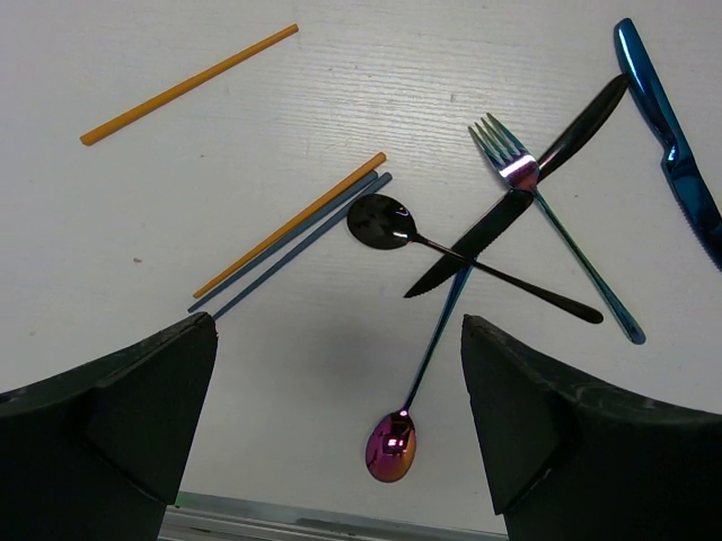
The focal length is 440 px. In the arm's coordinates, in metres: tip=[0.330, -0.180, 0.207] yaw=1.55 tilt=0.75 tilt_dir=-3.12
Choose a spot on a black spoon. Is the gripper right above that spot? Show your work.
Black spoon: at (379, 220)
Where the gripper would land: (358, 260)
Offset right in the picture ≈ 0.016 m
Offset up in the picture ≈ 0.031 m
Picture right, in the arm's axes = (cos(yaw), sin(yaw)) = (cos(1.55), sin(1.55)) = (0.021, 1.000)
Picture up, in the arm's axes = (-sin(yaw), cos(yaw)) = (-1.000, 0.021)
Move = offset right × picture right + offset up × picture up = 0.016 × (0.021, 1.000) + 0.031 × (-1.000, 0.021) = (-0.031, 0.017) m
Goal = tip + move = (0.330, -0.180) + (-0.031, 0.017) = (0.299, -0.163) m
Distance to move = √((-0.031)² + 0.017²) = 0.035 m
Lined up (within 0.02 m)? 0.035 ≥ 0.02, so no
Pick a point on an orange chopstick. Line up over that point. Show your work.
Orange chopstick: at (111, 126)
Where the gripper would land: (358, 260)
Offset right in the picture ≈ -0.192 m
Offset up in the picture ≈ 0.103 m
Picture right, in the arm's axes = (cos(yaw), sin(yaw)) = (cos(1.55), sin(1.55)) = (0.021, 1.000)
Picture up, in the arm's axes = (-sin(yaw), cos(yaw)) = (-1.000, 0.021)
Move = offset right × picture right + offset up × picture up = -0.192 × (0.021, 1.000) + 0.103 × (-1.000, 0.021) = (-0.107, -0.190) m
Goal = tip + move = (0.330, -0.180) + (-0.107, -0.190) = (0.223, -0.370) m
Distance to move = √((-0.107)² + (-0.190)²) = 0.218 m
Lined up already (within 0.02 m)? 0.218 ≥ 0.02, so no
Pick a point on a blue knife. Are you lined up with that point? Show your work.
Blue knife: at (680, 169)
Where the gripper would land: (358, 260)
Offset right in the picture ≈ 0.230 m
Offset up in the picture ≈ 0.068 m
Picture right, in the arm's axes = (cos(yaw), sin(yaw)) = (cos(1.55), sin(1.55)) = (0.021, 1.000)
Picture up, in the arm's axes = (-sin(yaw), cos(yaw)) = (-1.000, 0.021)
Move = offset right × picture right + offset up × picture up = 0.230 × (0.021, 1.000) + 0.068 × (-1.000, 0.021) = (-0.063, 0.231) m
Goal = tip + move = (0.330, -0.180) + (-0.063, 0.231) = (0.267, 0.051) m
Distance to move = √((-0.063)² + 0.231²) = 0.239 m
Lined up (within 0.02 m)? 0.239 ≥ 0.02, so no
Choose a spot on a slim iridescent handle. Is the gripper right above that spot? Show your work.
Slim iridescent handle: at (633, 331)
Where the gripper would land: (358, 260)
Offset right in the picture ≈ 0.211 m
Offset up in the picture ≈ -0.053 m
Picture right, in the arm's axes = (cos(yaw), sin(yaw)) = (cos(1.55), sin(1.55)) = (0.021, 1.000)
Picture up, in the arm's axes = (-sin(yaw), cos(yaw)) = (-1.000, 0.021)
Move = offset right × picture right + offset up × picture up = 0.211 × (0.021, 1.000) + (-0.053) × (-1.000, 0.021) = (0.057, 0.210) m
Goal = tip + move = (0.330, -0.180) + (0.057, 0.210) = (0.387, 0.030) m
Distance to move = √(0.057² + 0.210²) = 0.218 m
Lined up (within 0.02 m)? 0.218 ≥ 0.02, so no
